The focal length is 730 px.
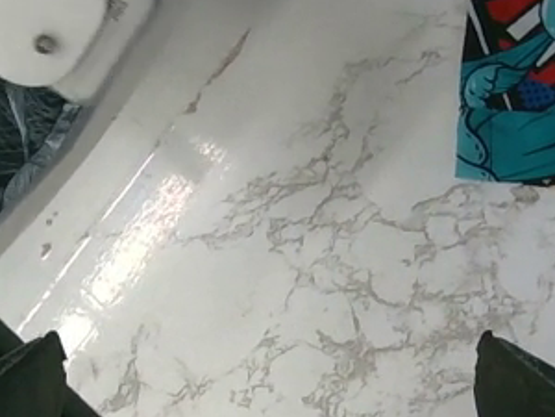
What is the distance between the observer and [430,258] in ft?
1.146

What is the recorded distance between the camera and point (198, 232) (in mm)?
374

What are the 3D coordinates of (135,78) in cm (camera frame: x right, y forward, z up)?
(-7.5, 38.6, 6.8)

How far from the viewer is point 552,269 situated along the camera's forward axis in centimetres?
33.8

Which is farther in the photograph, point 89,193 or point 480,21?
point 89,193

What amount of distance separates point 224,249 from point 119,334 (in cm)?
7.3

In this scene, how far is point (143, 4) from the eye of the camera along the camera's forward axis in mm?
205

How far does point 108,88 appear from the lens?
38.9 cm

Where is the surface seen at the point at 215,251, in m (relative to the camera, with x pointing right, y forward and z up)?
(-0.032, 0.371, -0.022)

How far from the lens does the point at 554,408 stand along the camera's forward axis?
10.5 centimetres

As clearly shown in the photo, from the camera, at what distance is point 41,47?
19.8 cm

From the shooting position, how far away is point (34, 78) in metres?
0.199

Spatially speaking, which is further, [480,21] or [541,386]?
[480,21]

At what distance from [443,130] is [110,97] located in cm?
17.4

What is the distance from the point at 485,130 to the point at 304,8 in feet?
0.358

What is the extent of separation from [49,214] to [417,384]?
213 mm

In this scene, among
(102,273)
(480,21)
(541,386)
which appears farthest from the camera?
(102,273)

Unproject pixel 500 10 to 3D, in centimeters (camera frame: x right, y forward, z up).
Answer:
(10.6, 34.8, 9.3)

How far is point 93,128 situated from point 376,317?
179 mm

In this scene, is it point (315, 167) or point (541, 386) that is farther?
point (315, 167)

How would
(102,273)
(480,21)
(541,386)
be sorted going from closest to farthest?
(541,386) < (480,21) < (102,273)

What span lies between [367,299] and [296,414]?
68 mm

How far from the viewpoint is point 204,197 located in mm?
374
